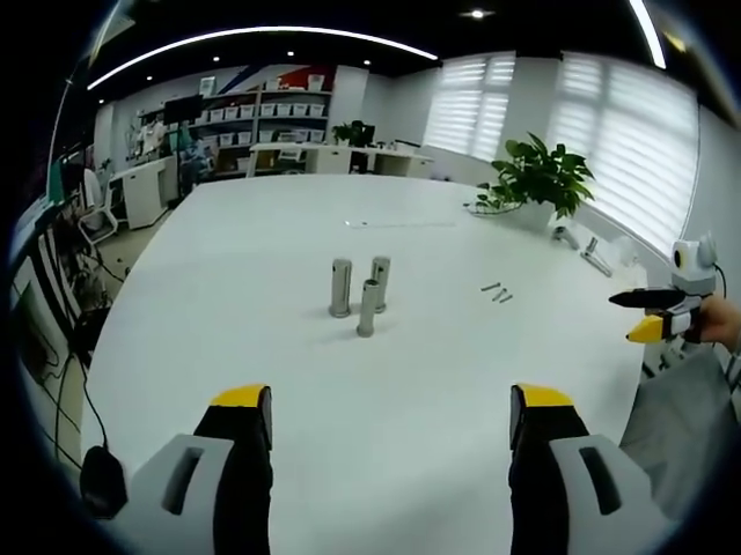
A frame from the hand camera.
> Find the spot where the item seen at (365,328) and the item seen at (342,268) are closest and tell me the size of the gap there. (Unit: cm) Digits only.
2.5
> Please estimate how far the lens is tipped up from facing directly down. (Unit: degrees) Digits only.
57
